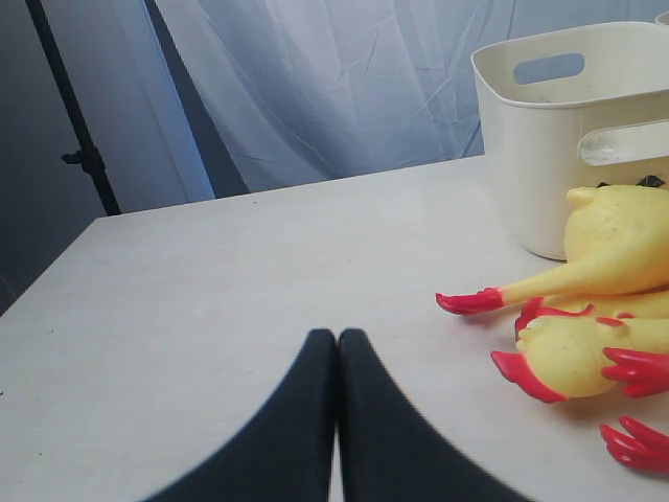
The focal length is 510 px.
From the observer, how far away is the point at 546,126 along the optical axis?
0.382 metres

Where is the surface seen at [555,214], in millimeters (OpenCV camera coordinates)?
(180, -10, 419)

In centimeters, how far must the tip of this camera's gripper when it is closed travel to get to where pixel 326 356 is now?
2.1

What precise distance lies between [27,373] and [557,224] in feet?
1.558

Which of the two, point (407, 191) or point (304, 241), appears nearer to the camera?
point (304, 241)

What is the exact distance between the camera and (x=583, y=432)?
305mm

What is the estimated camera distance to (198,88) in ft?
2.995

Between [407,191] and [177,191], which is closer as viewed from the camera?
[407,191]

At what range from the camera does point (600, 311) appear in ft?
1.116

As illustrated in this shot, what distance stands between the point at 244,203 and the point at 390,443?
25.23 inches

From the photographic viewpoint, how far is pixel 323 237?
0.570m

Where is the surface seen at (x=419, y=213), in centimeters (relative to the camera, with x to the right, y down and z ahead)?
(9.7, -1.5, 57.4)

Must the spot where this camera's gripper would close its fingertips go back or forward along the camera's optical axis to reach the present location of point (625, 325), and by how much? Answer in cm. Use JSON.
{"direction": "forward", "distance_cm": 18.2}

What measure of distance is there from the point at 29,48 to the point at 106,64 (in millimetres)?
119

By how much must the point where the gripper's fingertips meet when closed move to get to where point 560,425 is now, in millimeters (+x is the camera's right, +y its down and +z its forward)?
(135, 87, 193)

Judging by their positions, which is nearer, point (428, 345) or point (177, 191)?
point (428, 345)

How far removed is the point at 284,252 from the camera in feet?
1.829

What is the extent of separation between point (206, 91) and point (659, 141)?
0.716 m

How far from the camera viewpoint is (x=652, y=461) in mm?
263

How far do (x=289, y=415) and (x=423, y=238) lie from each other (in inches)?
18.03

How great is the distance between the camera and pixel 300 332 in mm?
437

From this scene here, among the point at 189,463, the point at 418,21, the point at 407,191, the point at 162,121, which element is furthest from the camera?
the point at 162,121

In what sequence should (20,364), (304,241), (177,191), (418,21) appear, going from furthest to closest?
(177,191) → (418,21) → (304,241) → (20,364)

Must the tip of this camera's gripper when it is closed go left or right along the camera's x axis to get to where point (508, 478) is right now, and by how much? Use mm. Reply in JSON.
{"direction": "right", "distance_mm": 96}

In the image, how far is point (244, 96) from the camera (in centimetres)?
91.3

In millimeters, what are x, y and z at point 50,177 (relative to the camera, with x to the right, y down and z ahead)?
(-537, -96, 989)

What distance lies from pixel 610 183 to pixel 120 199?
3.127ft
